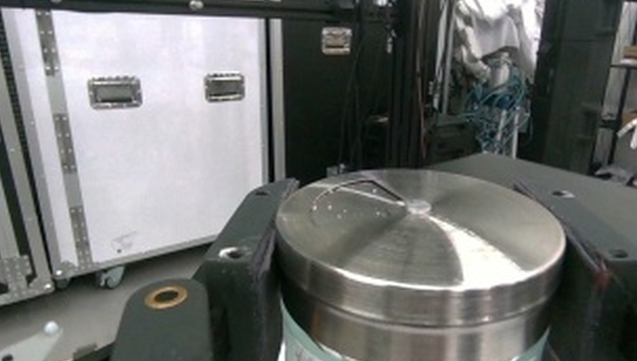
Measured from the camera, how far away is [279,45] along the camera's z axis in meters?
1.846

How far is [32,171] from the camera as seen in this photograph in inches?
61.55

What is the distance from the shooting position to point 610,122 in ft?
8.803

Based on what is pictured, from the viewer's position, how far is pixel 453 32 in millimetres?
2492

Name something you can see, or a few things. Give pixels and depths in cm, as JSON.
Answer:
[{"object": "round steel lid", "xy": [420, 225], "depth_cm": 8.0}]

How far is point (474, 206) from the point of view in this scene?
0.284ft

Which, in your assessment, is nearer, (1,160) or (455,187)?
(455,187)

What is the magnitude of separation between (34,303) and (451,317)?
2002 millimetres

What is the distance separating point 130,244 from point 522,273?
6.254 feet

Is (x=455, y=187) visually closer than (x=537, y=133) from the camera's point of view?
Yes

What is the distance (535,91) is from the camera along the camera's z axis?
221.7 cm

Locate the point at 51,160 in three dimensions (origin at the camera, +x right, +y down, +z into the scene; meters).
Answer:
(-0.874, -0.065, 1.585)

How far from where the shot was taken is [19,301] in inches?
63.76

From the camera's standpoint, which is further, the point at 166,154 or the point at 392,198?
the point at 166,154

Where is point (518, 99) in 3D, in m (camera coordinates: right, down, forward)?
(0.979, -0.395, 2.144)

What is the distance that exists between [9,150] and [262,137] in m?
0.859

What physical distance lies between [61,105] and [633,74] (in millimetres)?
3063

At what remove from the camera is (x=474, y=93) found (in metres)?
2.331
